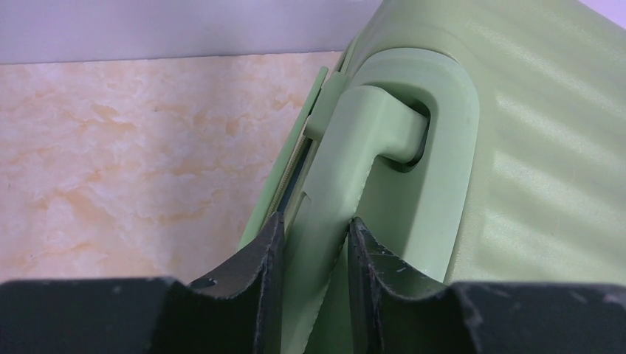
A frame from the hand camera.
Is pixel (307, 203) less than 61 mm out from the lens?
no

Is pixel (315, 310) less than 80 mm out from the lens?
no

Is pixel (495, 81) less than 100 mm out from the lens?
no

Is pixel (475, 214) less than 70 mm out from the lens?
no

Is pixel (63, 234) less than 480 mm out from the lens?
yes

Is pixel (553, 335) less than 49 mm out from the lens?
yes

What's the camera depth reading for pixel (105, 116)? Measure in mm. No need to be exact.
344 mm

